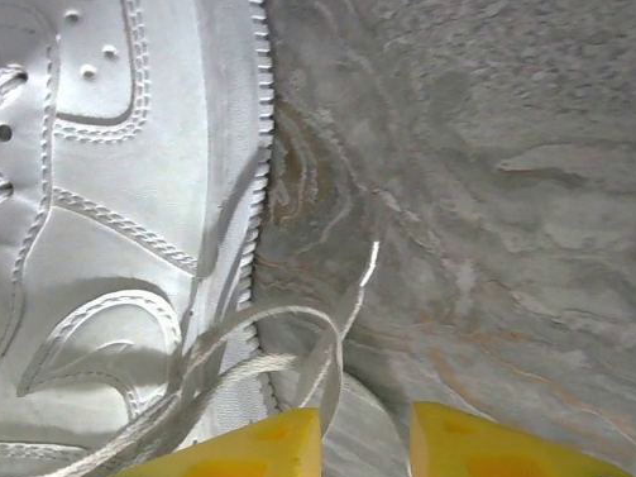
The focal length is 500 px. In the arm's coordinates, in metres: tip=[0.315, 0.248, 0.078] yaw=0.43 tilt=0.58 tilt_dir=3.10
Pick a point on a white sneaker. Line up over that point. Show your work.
White sneaker: pixel (113, 124)
Spot straight below the gripper: (470, 326)
Gap right in the picture ≈ -0.072 m
Gap up in the picture ≈ 0.059 m
Picture right, in the arm's axes = (cos(yaw), sin(yaw)) = (cos(0.43), sin(0.43)) = (0.909, 0.417)
Picture up, in the arm's axes = (-sin(yaw), cos(yaw)) = (-0.417, 0.909)
Move = gap right × picture right + gap up × picture up = -0.072 × (0.909, 0.417) + 0.059 × (-0.417, 0.909) = (-0.090, 0.024) m
Goal = tip + move = (0.315, 0.248) + (-0.090, 0.024) = (0.225, 0.272) m
Length of the move = √((-0.090)² + 0.024²) = 0.093 m
Lined up already (within 0.02 m)? 0.093 ≥ 0.02, so no
